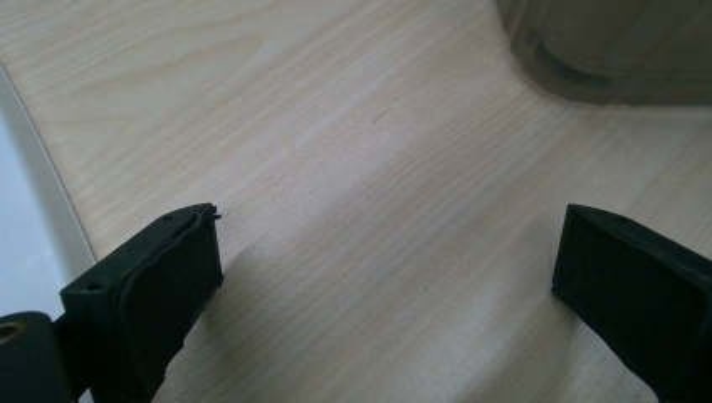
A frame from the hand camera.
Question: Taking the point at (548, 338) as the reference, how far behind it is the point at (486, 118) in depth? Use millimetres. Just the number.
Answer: 31

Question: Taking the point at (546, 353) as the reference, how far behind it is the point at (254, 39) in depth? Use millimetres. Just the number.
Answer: 48

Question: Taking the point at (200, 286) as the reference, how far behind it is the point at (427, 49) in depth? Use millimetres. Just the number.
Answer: 62

